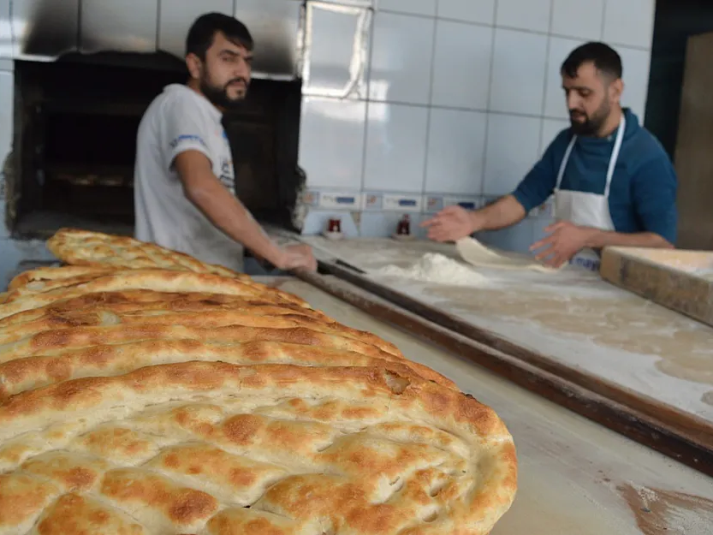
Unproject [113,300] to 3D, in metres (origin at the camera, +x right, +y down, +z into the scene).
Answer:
(-0.38, 0.05, 1.13)

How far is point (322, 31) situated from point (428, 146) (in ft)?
2.61

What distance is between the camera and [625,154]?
2.92 meters

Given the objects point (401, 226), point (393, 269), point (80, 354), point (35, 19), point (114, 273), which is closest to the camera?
point (80, 354)

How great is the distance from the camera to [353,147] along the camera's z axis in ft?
11.8

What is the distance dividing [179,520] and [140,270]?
0.83 meters

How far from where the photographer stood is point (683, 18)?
4.77 meters

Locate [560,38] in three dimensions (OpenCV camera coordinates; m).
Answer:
(1.11, -1.25, 3.86)

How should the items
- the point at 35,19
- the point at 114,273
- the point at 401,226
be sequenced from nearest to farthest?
the point at 114,273 → the point at 35,19 → the point at 401,226

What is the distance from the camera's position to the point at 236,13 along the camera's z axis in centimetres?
335

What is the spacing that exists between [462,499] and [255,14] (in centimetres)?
311

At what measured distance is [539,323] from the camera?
174 centimetres

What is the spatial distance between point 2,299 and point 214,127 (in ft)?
4.99

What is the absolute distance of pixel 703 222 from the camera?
14.6ft

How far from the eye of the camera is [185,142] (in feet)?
7.93

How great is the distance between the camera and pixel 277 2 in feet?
11.1

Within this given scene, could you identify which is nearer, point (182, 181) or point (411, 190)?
point (182, 181)

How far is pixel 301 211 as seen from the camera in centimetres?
357

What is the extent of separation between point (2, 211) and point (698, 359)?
9.27 feet

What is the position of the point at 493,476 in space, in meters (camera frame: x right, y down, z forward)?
(0.14, 0.21, 0.70)

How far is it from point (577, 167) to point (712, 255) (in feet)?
3.00

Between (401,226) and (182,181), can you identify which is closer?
(182,181)

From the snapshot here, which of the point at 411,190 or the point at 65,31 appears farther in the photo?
the point at 411,190
